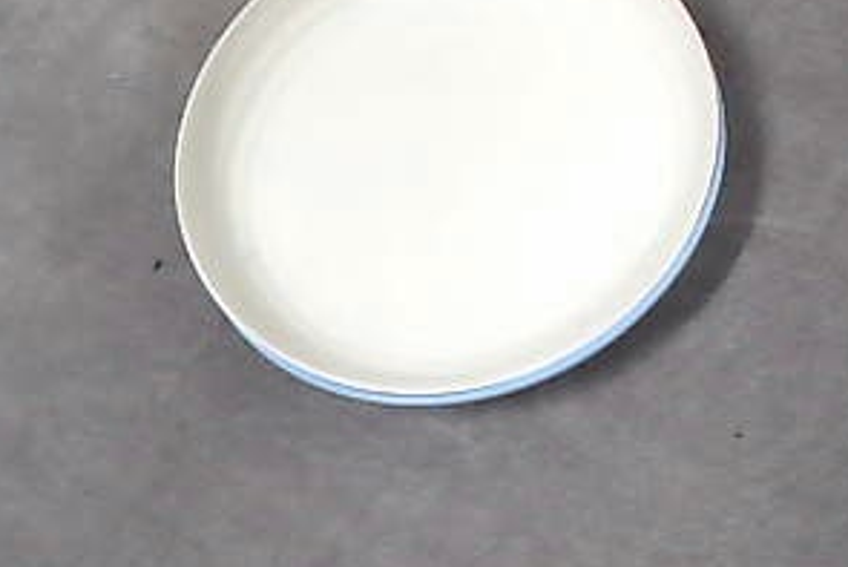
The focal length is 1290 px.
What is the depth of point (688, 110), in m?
0.462
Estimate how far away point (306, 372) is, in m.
0.460
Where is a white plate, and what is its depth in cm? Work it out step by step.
Position in the image: (446, 142)
Opposite edges: (201, 278), (698, 30)
Size in pixels = sqrt((698 - 201)^2 + (278 - 30)^2) = 555 px
Physical size: about 20.0 cm
Distance from the camera = focal length * physical size / size in pixels = 1290 * 20.0 / 555 = 46.5 cm
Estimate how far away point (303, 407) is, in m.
0.481
